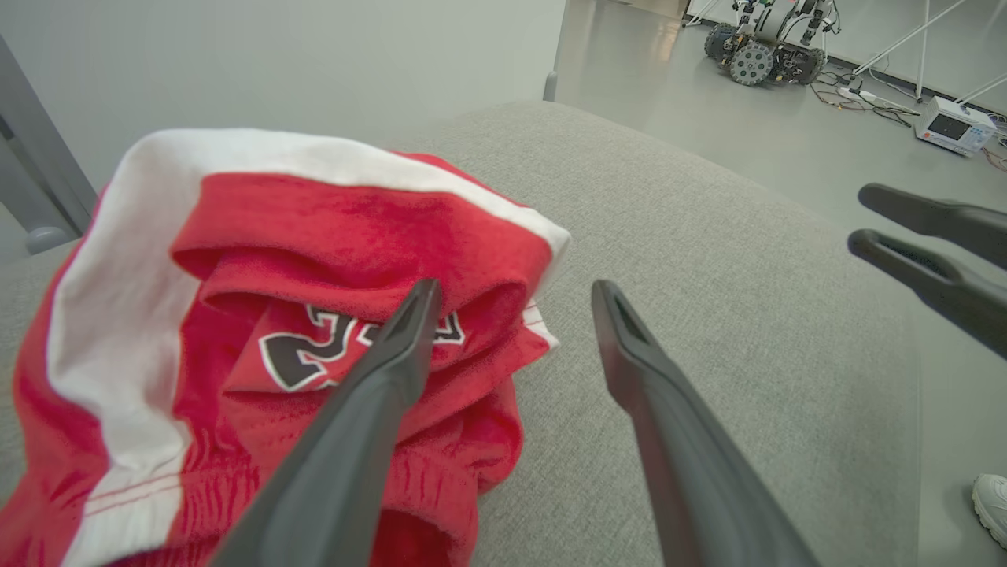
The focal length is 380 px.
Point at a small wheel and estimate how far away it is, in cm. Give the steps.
Location: (753, 60)
Edge pixels: (734, 54), (769, 72)
Size in pixels = sqrt((769 - 734)^2 + (72 - 54)^2) = 39 px
Real size: about 20.8 cm
Distance from the camera = focal length * real size / size in pixels = 380 * 20.8 / 39 = 202.7 cm
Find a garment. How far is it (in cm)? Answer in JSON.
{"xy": [267, 235], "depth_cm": 8.5}
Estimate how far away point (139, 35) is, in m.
0.393
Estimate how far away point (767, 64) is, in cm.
198.0
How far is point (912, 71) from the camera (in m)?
2.347
